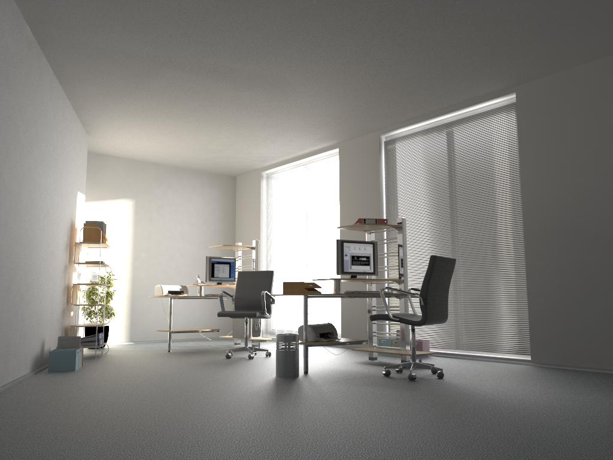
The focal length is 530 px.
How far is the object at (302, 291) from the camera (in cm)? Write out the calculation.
Edges: (283, 291), (319, 291)
Real size ≈ 35.9 cm
Size in the image = 319 − 283 = 36 px
Distance from the camera = focal length × real size ÷ size in the image = 530 × 35.9 ÷ 36 = 528.5 cm
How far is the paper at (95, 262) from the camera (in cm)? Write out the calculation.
Edges: (84, 262), (104, 262)
Real size ≈ 24.7 cm
Size in the image = 104 − 84 = 20 px
Distance from the camera = focal length × real size ÷ size in the image = 530 × 24.7 ÷ 20 = 654.5 cm
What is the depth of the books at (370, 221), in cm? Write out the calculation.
Edges: (355, 221), (387, 221)
Real size ≈ 35.6 cm
Size in the image = 387 − 355 = 32 px
Distance from the camera = focal length × real size ÷ size in the image = 530 × 35.6 ÷ 32 = 589.6 cm
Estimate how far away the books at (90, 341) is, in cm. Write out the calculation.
Edges: (80, 341), (103, 340)
Real size ≈ 28.6 cm
Size in the image = √((103 − 80)² + (341 − 340)²) = 23 px
Distance from the camera = focal length × real size ÷ size in the image = 530 × 28.6 ÷ 23 = 659.0 cm
